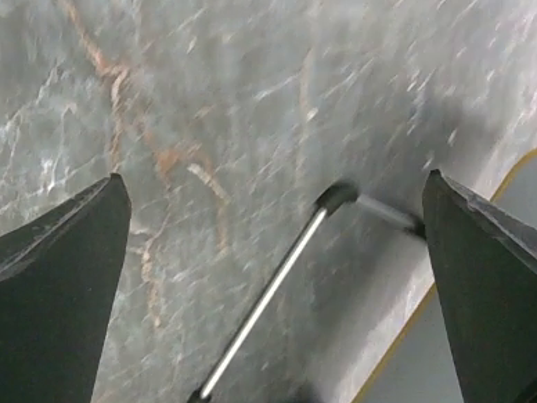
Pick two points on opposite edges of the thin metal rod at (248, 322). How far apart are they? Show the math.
Actual span ≈ 12.2 cm
Endpoints: (200, 397), (323, 209)
Span in the image = √((323 - 200)² + (397 - 209)²) = 225 px
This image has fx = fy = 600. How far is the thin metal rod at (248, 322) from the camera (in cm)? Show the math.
Distance from the camera = focal length × actual span / span in the image = 600 × 12.2 / 225 = 32.5 cm
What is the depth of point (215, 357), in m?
0.320
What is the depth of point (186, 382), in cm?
31.2
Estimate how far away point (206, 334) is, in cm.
30.5
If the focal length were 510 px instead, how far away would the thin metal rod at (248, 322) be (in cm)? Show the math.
Distance from the camera = focal length × actual span / span in the image = 510 × 12.2 / 225 = 27.7 cm
